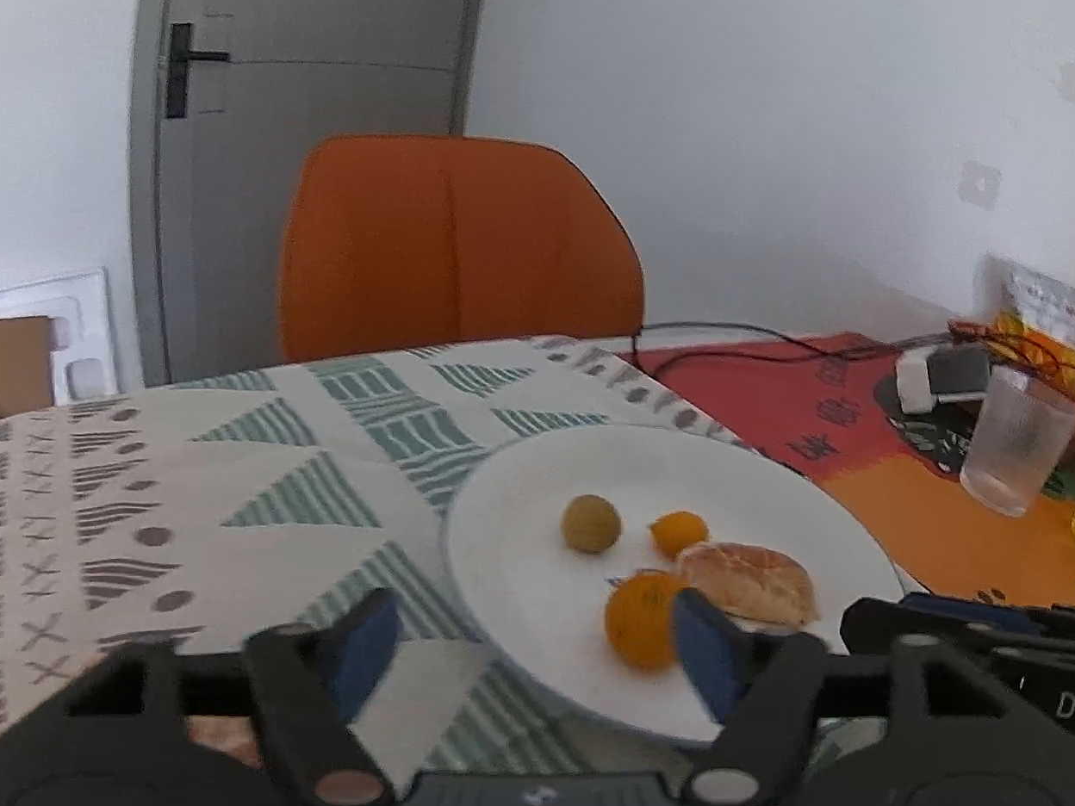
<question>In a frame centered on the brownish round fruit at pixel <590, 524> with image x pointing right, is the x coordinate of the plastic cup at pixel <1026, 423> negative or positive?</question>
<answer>Positive</answer>
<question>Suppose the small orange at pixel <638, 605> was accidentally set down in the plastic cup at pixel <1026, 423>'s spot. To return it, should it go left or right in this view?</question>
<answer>Left</answer>
